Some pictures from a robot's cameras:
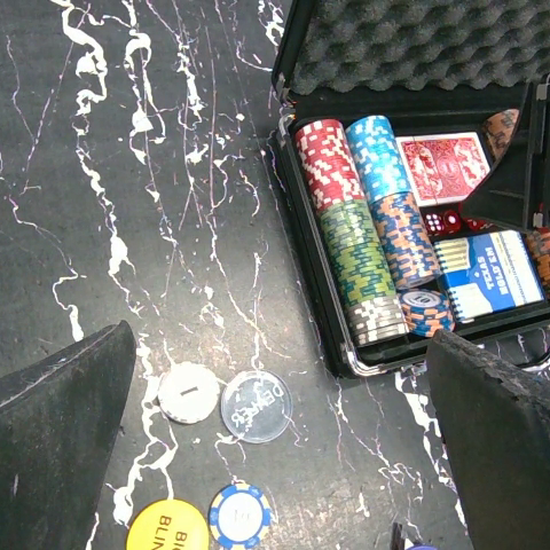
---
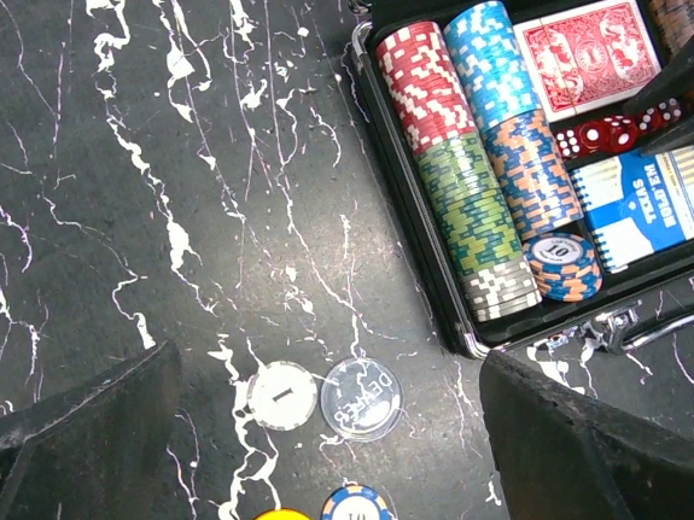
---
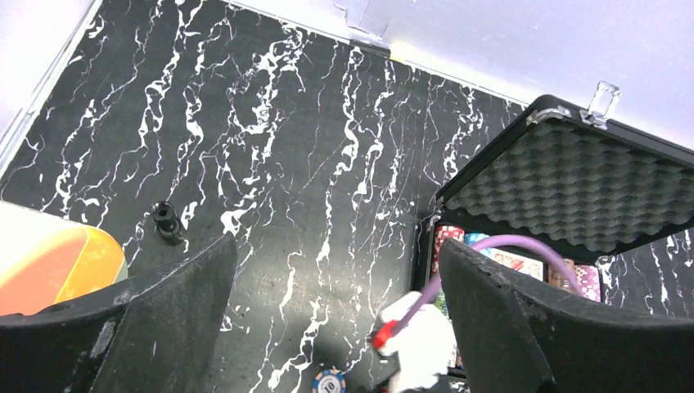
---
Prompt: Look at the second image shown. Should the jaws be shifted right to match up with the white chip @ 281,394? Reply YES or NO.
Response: NO

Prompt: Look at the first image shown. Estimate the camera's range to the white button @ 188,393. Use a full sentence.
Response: Looking through the camera, the white button @ 188,393 is about 12.8 inches away.

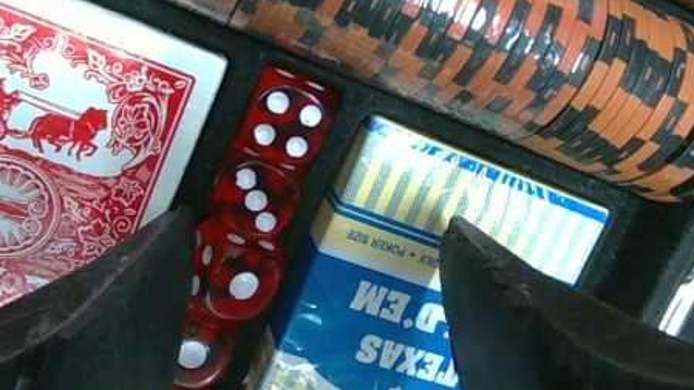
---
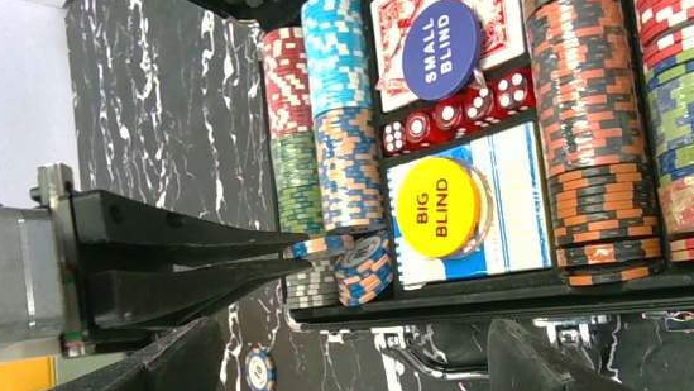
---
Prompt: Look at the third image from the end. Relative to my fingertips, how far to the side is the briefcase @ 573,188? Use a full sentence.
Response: Measured left/right from the fingertips, the briefcase @ 573,188 sits 11.3 inches right.

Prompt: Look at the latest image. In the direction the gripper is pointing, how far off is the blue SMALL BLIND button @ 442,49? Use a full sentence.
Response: The forward offset of the blue SMALL BLIND button @ 442,49 from the gripper's fingertips along the tool axis is 6.5 inches.

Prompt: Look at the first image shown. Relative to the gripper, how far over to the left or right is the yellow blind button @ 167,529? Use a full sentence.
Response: The horizontal offset in the image from the tool tip to the yellow blind button @ 167,529 is 2.7 inches left.

